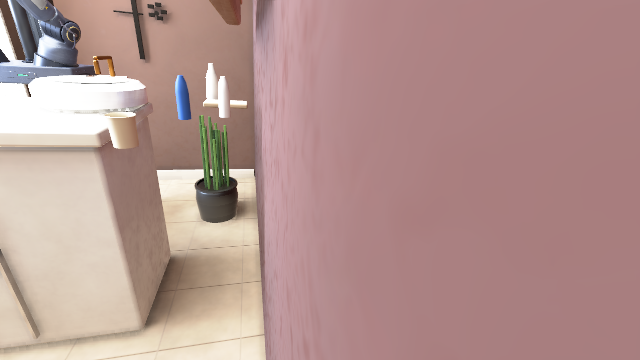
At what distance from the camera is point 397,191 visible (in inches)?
3.42

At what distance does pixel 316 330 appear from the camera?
0.20 m

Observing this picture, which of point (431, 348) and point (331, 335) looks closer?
point (431, 348)

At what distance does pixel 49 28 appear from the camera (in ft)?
4.17

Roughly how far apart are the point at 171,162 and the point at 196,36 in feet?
3.56

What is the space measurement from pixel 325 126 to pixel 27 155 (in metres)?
1.09

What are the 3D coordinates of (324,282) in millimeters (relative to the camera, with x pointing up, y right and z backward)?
(-66, 3, -178)

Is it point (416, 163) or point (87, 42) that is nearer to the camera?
point (416, 163)

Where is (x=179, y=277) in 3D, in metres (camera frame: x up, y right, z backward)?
(-0.516, -0.744, -1.472)

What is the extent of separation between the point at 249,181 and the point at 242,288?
1335mm

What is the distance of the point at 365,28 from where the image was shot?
10.8 cm

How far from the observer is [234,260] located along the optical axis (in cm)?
162.5

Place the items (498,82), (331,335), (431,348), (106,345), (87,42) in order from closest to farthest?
(498,82), (431,348), (331,335), (106,345), (87,42)

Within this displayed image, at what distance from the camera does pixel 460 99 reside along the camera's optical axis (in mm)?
60

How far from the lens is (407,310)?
0.08 metres

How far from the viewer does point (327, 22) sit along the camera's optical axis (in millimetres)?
158

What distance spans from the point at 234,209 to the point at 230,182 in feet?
0.66

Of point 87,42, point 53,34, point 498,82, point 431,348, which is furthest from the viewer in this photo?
point 87,42

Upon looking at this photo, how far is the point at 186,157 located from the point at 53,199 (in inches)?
66.52

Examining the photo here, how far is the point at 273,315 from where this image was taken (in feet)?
2.09

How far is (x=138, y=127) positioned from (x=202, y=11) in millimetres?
1407

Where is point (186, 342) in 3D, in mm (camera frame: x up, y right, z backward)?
(-674, -554, -1153)
